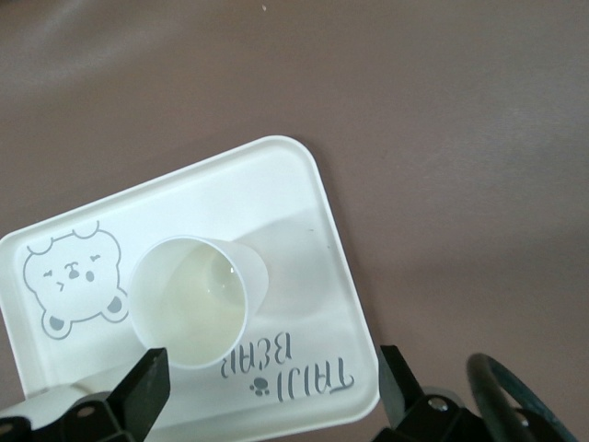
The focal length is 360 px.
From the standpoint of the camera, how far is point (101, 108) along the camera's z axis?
0.310 meters

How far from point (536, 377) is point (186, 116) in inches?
12.99

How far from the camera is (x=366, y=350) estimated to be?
267 millimetres

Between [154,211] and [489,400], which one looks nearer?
[489,400]

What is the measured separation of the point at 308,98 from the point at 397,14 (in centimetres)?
8.9

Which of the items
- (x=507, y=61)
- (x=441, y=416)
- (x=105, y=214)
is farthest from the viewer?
(x=105, y=214)

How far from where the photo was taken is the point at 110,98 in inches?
12.15

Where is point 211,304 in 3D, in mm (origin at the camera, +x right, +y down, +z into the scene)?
(-69, 66, 288)

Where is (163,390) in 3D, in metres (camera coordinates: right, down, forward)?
(-0.054, 0.068, 0.144)

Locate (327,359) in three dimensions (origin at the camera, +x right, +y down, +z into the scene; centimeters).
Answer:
(2.3, 10.6, 27.4)

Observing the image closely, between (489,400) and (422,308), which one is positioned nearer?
(489,400)

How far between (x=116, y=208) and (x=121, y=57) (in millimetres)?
131

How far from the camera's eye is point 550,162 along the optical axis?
245 mm

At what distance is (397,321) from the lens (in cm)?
26.6

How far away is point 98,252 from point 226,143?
0.494ft

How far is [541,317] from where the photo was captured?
24.7 centimetres

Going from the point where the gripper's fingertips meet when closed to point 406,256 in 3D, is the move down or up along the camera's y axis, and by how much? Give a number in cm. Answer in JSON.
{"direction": "up", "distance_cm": 3.5}

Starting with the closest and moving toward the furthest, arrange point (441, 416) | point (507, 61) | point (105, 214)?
1. point (441, 416)
2. point (507, 61)
3. point (105, 214)

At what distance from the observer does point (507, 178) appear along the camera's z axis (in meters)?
0.250

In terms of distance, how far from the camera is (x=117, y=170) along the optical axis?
1.012 ft

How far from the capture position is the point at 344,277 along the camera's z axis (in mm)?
270

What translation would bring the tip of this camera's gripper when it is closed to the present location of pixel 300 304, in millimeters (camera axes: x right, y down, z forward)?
(14, 4, 114)

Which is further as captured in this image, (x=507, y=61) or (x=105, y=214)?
(x=105, y=214)

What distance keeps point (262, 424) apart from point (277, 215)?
16.7 cm

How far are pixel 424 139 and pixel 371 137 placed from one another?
39 millimetres

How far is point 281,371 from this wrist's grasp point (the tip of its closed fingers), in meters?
0.131

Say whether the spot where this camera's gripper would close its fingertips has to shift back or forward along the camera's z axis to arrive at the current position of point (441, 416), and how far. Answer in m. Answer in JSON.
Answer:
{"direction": "back", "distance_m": 0.066}
